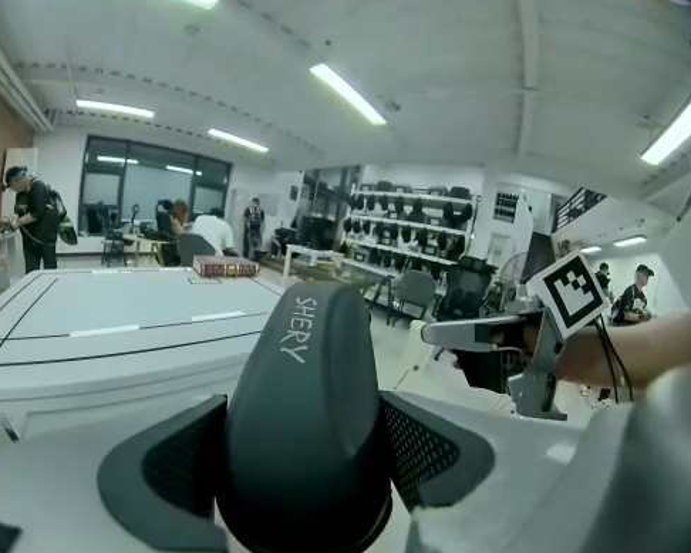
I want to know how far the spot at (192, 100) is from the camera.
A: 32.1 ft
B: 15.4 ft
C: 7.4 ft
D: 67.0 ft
C: 7.4 ft
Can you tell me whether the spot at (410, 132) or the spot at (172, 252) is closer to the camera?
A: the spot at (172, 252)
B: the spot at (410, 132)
A: the spot at (172, 252)
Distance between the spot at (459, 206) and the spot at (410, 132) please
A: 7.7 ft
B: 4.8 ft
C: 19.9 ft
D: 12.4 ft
B: 4.8 ft
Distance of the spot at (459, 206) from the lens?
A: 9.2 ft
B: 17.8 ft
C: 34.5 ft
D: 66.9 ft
A: 9.2 ft
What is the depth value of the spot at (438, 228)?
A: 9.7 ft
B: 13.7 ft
A: 9.7 ft
